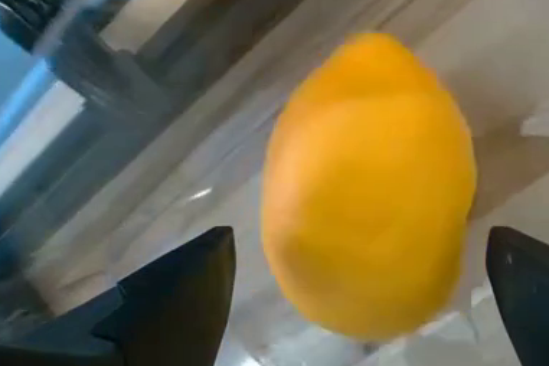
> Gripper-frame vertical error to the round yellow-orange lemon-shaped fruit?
Up 1.5 cm
